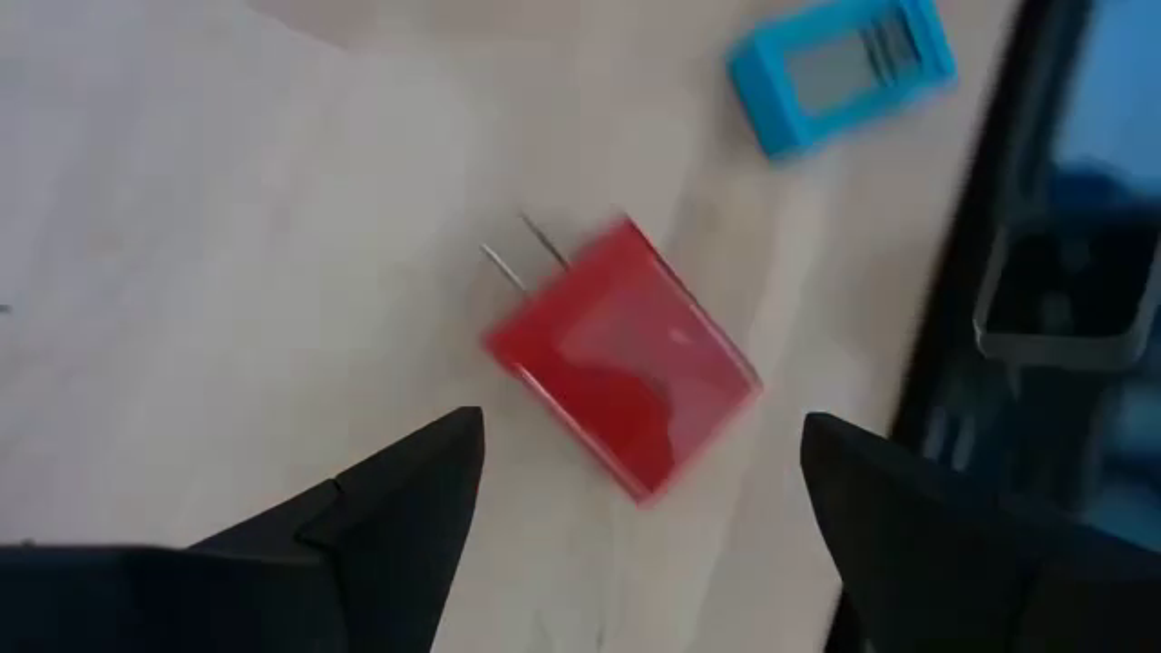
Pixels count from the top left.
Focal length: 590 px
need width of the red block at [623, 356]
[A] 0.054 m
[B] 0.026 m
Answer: [A]
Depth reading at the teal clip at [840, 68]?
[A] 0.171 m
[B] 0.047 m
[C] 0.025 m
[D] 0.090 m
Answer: [A]
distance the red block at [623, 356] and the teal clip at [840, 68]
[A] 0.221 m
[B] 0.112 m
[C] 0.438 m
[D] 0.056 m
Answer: [B]
